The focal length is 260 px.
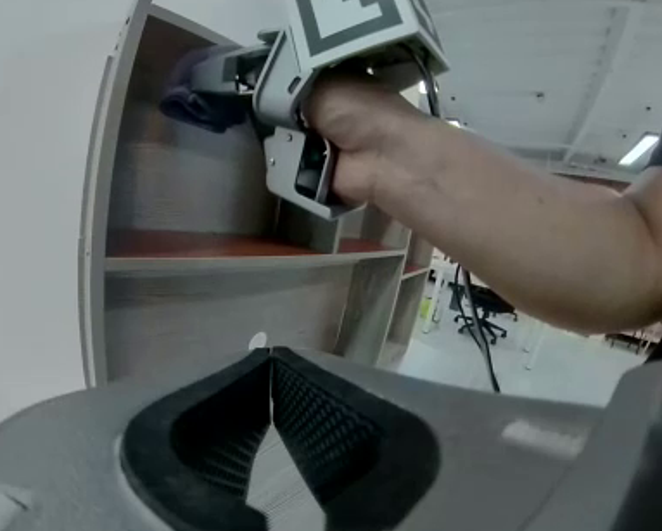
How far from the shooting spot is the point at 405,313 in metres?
0.932

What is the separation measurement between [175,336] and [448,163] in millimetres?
424

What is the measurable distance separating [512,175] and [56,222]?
0.419m

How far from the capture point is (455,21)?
1.666m

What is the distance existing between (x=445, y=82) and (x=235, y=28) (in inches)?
135.65

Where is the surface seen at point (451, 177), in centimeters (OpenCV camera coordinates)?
(6.9, -4.7, 13.9)

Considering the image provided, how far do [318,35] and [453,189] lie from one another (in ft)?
0.371

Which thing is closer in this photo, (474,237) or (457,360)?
(474,237)

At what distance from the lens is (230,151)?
352 mm

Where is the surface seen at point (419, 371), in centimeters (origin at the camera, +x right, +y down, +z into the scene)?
(27.7, 32.9, 81.2)

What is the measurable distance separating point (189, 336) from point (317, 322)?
1.168ft

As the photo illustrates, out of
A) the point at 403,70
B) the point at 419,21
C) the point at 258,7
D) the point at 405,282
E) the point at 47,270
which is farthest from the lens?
the point at 405,282

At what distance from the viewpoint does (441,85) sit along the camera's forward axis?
9.218 ft

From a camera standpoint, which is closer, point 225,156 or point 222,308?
point 225,156

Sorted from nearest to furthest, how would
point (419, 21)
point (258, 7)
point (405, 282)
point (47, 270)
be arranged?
1. point (419, 21)
2. point (47, 270)
3. point (258, 7)
4. point (405, 282)

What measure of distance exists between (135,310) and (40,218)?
0.175 meters

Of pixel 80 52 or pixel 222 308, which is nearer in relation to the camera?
pixel 80 52

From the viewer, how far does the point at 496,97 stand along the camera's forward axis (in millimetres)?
2785

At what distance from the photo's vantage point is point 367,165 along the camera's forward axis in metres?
0.158

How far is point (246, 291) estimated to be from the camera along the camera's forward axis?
46.2cm

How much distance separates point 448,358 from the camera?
92.4 centimetres

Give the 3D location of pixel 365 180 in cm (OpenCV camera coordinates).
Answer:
(2.3, -5.4, 16.3)

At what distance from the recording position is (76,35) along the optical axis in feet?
0.443
